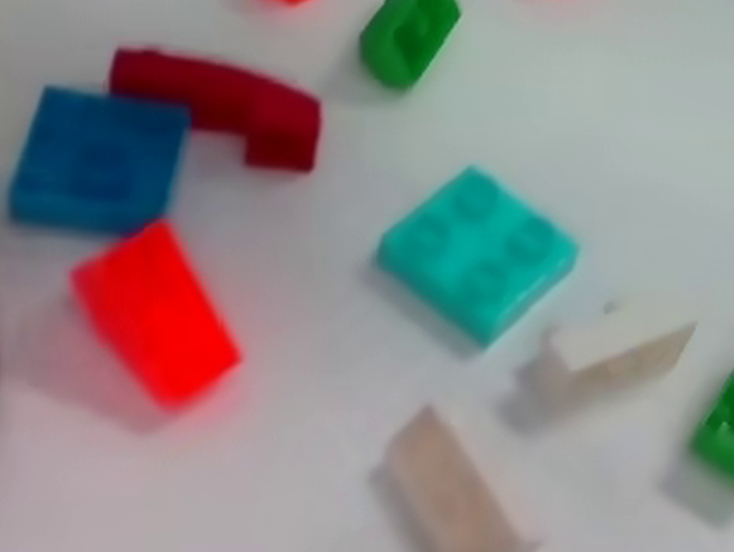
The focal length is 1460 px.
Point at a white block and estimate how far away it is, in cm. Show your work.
Position in the image: (476, 541)
Opposite edges: (415, 524), (489, 479)
Apparent size = √((489 - 415)² + (524 - 479)²) = 87 px
Real size ≈ 1.6 cm
Distance from the camera = focal length × real size / apparent size = 1460 × 1.6 / 87 = 26.9 cm
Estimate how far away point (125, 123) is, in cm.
31.7
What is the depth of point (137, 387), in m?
0.285
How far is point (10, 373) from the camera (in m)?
0.283
